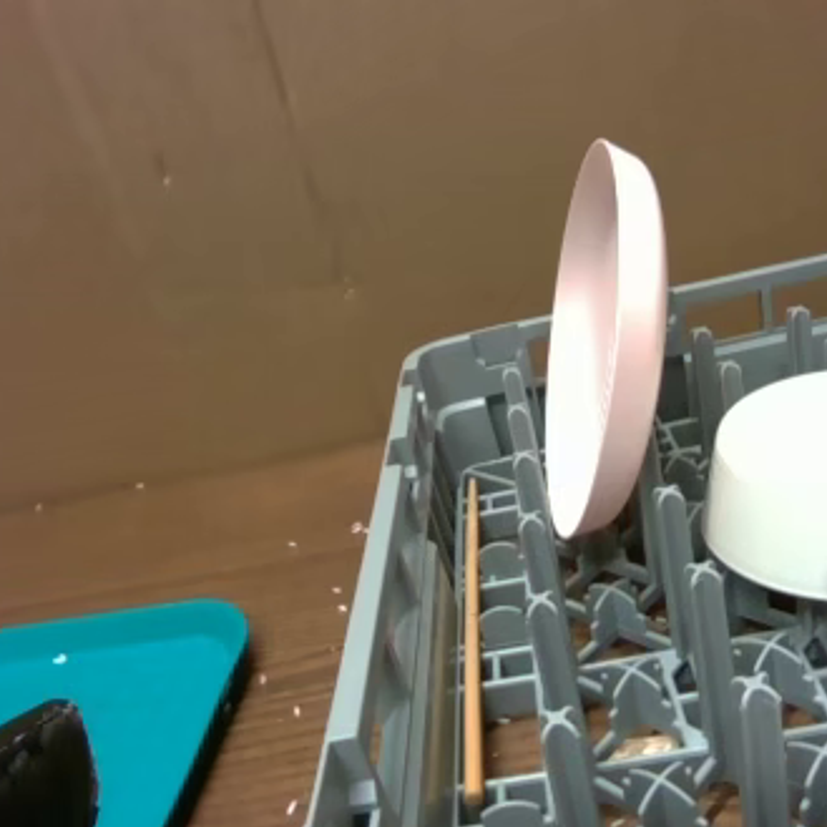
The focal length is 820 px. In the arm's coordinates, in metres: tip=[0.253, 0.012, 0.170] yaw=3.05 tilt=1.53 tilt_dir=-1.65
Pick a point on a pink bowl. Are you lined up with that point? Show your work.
Pink bowl: at (589, 340)
Where the gripper would land if lowered straight down: below the image
Offset right in the image ≈ 0.038 m
Offset up in the image ≈ 0.340 m
Image right, in the arm's axes = (cos(yaw), sin(yaw)) = (cos(3.05), sin(3.05)) = (-0.996, 0.091)
Image up, in the arm's axes = (-sin(yaw), cos(yaw)) = (-0.091, -0.996)
Move = offset right * image right + offset up * image up = 0.038 * (-0.996, 0.091) + 0.340 * (-0.091, -0.996) = (-0.069, -0.335) m
Target = tip + move = (0.253, 0.012) + (-0.069, -0.335) = (0.184, -0.323) m
Distance to move = sqrt((-0.069)^2 + (-0.335)^2) = 0.342 m
Lined up (within 0.02 m)? 0.342 >= 0.02, so no
